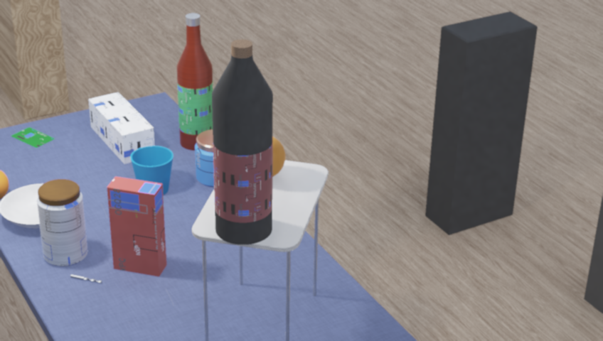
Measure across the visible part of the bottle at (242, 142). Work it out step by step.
Real span ≈ 8.7 cm
Edges: (212, 142), (272, 142)
Span in the image = 272 - 212 = 60 px
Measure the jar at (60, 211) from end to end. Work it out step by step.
Real span ≈ 16.1 cm
Edges: (57, 179), (66, 266)
Span in the image = sqrt((66 - 57)^2 + (266 - 179)^2) = 87 px
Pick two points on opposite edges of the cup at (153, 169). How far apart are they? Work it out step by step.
Real span ≈ 7.8 cm
Edges: (132, 166), (171, 172)
Span in the image = sqrt((171 - 132)^2 + (172 - 166)^2) = 39 px
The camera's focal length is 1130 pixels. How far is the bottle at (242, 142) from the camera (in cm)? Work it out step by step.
Distance from the camera = focal length * real span / span in the image = 1130 * 8.7 / 60 = 163.8 cm
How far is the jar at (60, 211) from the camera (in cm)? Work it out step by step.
Distance from the camera = focal length * real span / span in the image = 1130 * 16.1 / 87 = 209.1 cm
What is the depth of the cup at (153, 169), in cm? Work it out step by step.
Distance from the camera = focal length * real span / span in the image = 1130 * 7.8 / 39 = 226.0 cm
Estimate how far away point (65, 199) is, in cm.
201.5
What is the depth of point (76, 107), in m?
4.03
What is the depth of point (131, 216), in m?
2.01
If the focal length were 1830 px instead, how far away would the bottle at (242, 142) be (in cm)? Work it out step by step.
Distance from the camera = focal length * real span / span in the image = 1830 * 8.7 / 60 = 265.3 cm
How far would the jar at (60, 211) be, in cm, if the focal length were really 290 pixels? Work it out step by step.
Distance from the camera = focal length * real span / span in the image = 290 * 16.1 / 87 = 53.7 cm
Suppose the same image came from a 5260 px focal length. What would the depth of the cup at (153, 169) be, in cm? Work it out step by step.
Distance from the camera = focal length * real span / span in the image = 5260 * 7.8 / 39 = 1052.0 cm
